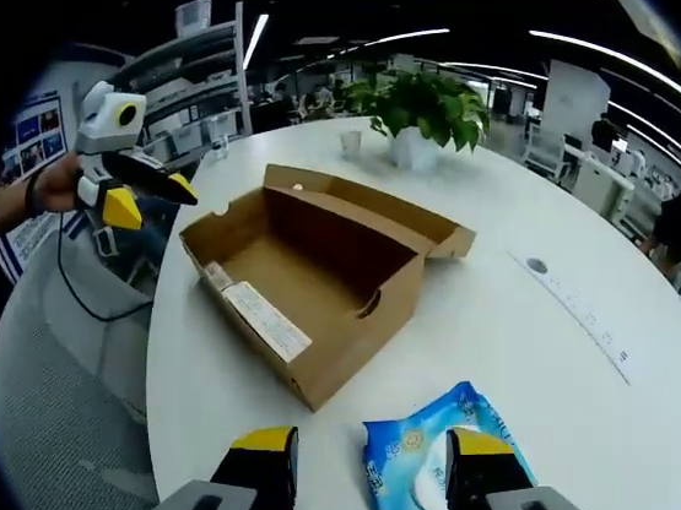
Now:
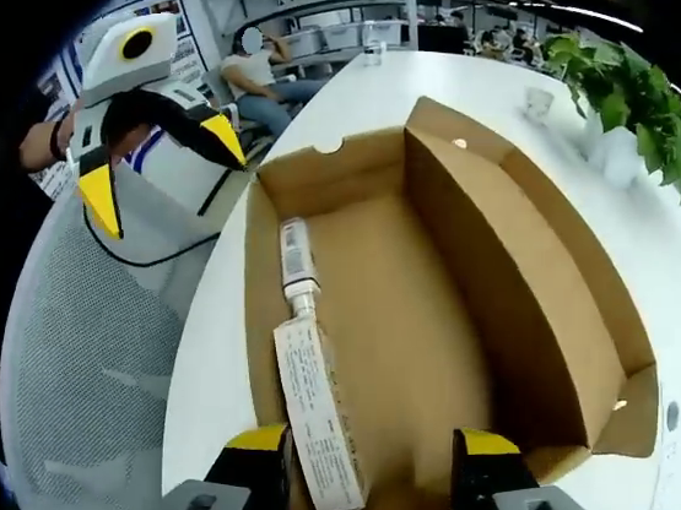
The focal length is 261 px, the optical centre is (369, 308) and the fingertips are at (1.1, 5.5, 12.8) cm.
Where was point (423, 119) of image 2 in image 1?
[272, 179]
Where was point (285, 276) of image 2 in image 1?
[218, 287]
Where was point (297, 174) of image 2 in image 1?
[207, 231]
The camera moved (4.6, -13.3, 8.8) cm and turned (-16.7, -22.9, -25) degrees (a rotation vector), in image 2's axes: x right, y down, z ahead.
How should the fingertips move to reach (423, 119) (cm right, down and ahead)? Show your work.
Match in image 1: (272, 179)
Lens distortion: significant, but it mostly cancels in the depth
With the camera's turn undone = (272, 179) rotated by (16.7, 22.9, 25) degrees = (463, 58)
Disparity in y = 58 - 119 = -61 px
Pixels from centre = 58 - 308 = -250 px
Depth = (focal length * move down - pixels from centre * move ahead) / disparity = (261 * (-13.3) - (-250) * 8.8) / (-61) = (-3471.3 - (-2200)) / (-61) = -1271.3 / (-61) = 20.8 cm
Right of the camera: about 5.5 cm
Down from the camera: about -19.2 cm
Offset = (right, down, depth) - fingertips = (5.5, -19.2, 20.8) - (1.1, 5.5, 12.8) = (4.4, -24.7, 8.0) cm
Between the fingers? no
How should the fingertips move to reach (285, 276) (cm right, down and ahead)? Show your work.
Match in image 1: (218, 287)
Lens distortion: too large to triangulate
Depth by eye: about 21.1 cm
Right of the camera: about -7.1 cm
Down from the camera: about -2.7 cm
Offset = (right, down, depth) - fingertips = (-7.1, -2.7, 21.1) - (1.1, 5.5, 12.8) = (-8.2, -8.2, 8.3) cm
Between the fingers? no
